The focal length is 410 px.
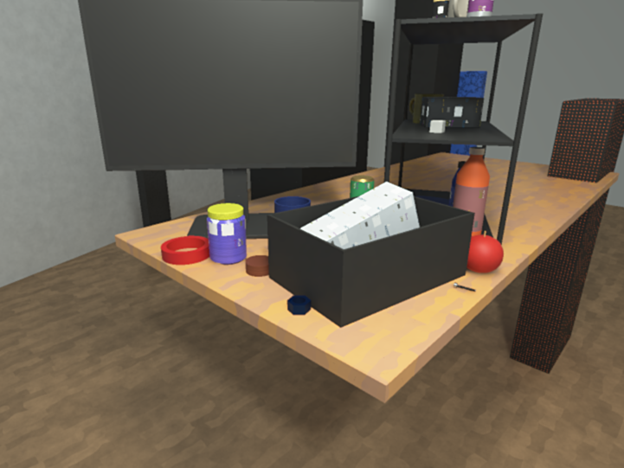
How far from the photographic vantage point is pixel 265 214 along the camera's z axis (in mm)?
1077

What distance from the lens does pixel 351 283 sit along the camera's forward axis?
585mm

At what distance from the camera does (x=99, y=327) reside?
6.709ft

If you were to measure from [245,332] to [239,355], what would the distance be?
18.4 centimetres

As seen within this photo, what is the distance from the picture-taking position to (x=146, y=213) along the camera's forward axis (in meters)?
2.574

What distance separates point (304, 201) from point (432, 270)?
306mm

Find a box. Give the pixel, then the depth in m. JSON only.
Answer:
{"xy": [452, 111], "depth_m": 1.045}

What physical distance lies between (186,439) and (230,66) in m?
1.218

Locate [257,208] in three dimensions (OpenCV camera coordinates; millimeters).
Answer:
(-154, -73, 1163)

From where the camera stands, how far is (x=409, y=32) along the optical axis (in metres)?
0.916

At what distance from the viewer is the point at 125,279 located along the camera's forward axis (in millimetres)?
2542

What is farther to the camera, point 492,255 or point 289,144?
point 289,144

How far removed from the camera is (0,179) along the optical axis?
92.24 inches

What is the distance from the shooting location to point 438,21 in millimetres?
762

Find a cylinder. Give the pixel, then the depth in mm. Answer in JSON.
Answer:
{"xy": [257, 266], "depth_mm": 746}

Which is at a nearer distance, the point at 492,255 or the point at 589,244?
the point at 492,255

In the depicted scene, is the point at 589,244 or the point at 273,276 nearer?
the point at 273,276

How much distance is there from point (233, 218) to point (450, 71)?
171.1 cm

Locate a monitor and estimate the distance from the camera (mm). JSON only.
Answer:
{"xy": [224, 84], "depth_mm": 887}

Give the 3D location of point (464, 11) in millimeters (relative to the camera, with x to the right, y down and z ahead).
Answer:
(342, -500, 940)
